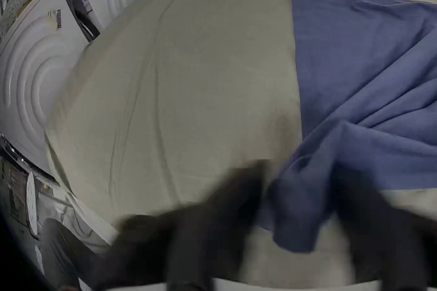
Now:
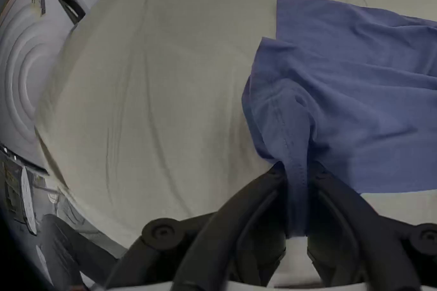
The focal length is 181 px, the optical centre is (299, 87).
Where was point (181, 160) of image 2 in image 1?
[183, 161]
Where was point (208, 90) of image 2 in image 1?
[214, 94]
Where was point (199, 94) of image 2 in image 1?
[205, 97]
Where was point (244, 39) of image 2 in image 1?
[250, 48]
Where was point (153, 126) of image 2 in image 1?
[159, 128]
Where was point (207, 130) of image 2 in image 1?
[211, 130]
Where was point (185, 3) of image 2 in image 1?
[195, 20]
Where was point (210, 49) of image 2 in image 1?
[218, 57]
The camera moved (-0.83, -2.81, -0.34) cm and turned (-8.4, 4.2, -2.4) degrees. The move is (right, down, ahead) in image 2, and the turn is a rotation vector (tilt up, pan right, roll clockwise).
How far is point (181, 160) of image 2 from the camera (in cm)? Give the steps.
Same point in image 1: (183, 161)
Lens distortion: too large to triangulate
Depth by eye ≈ 14.8 cm
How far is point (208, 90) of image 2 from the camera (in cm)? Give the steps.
Same point in image 1: (214, 94)
Lens distortion: too large to triangulate
Depth by eye ≈ 18.8 cm
